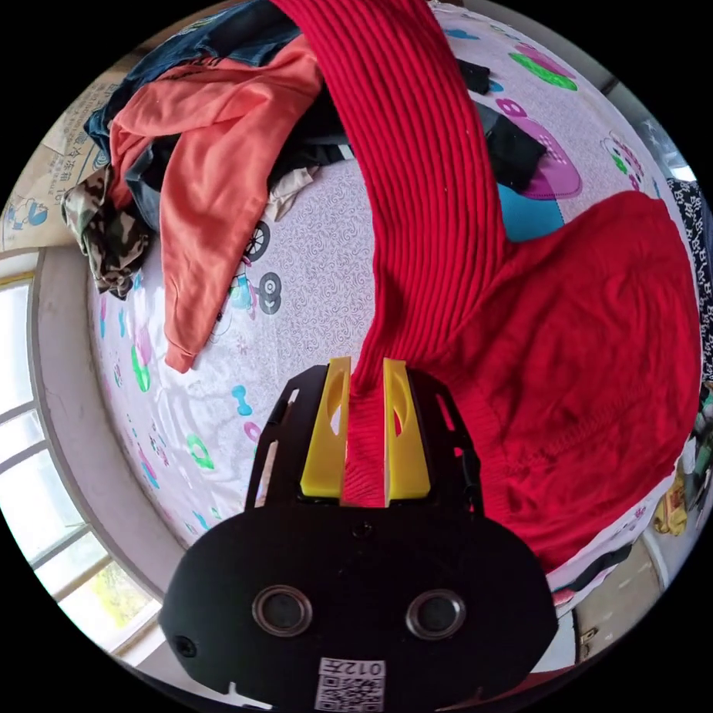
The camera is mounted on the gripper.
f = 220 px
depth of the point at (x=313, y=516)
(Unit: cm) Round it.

5 cm

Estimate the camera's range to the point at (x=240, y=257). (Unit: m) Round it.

0.19 m

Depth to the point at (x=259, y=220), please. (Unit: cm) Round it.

18 cm

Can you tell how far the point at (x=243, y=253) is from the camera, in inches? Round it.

8 in

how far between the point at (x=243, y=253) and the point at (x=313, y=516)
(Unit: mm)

237 mm

